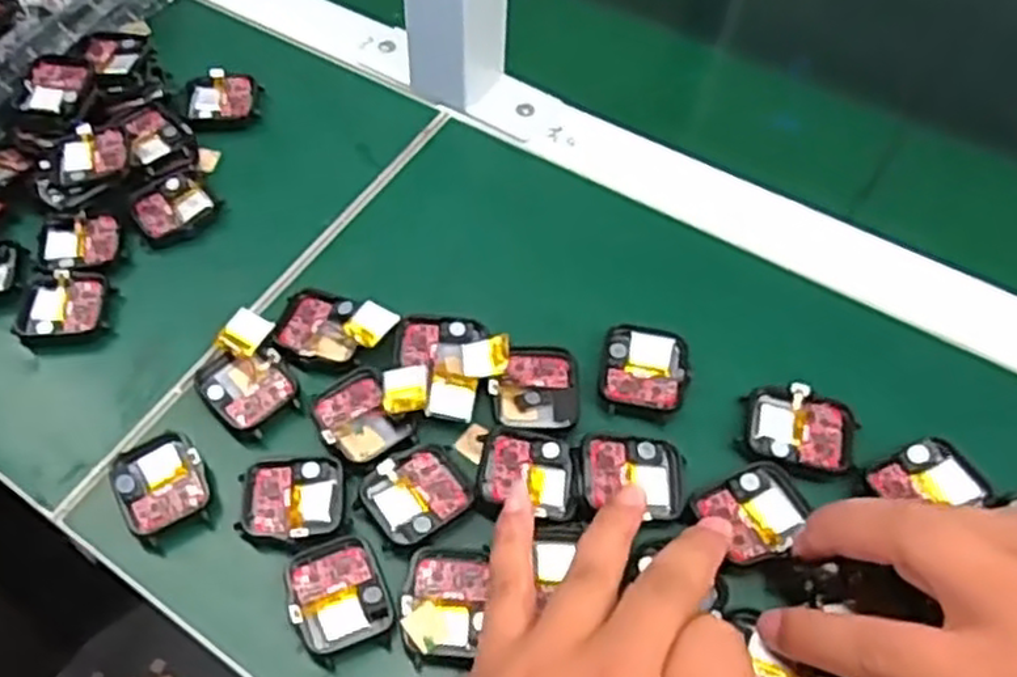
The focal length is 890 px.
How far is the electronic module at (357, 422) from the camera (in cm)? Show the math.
Edges: (335, 383), (384, 455)
Physical span ≈ 3.9 cm
Span in the image = √((384 - 335)² + (455 - 383)²) = 87 px
Distance from the camera = focal length · physical span / span in the image = 890 · 3.9 / 87 = 39.9 cm
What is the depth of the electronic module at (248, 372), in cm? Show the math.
Edges: (230, 317), (299, 408)
Physical span ≈ 5.3 cm
Span in the image = √((299 - 230)² + (408 - 317)²) = 114 px
Distance from the camera = focal length · physical span / span in the image = 890 · 5.3 / 114 = 41.4 cm
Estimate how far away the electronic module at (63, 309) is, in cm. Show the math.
Edges: (15, 318), (109, 318)
Physical span ≈ 4.7 cm
Span in the image = 109 - 15 = 94 px
Distance from the camera = focal length · physical span / span in the image = 890 · 4.7 / 94 = 44.5 cm
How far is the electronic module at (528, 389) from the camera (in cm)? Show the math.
Edges: (487, 389), (578, 389)
Physical span ≈ 4.1 cm
Span in the image = 578 - 487 = 91 px
Distance from the camera = focal length · physical span / span in the image = 890 · 4.1 / 91 = 40.1 cm
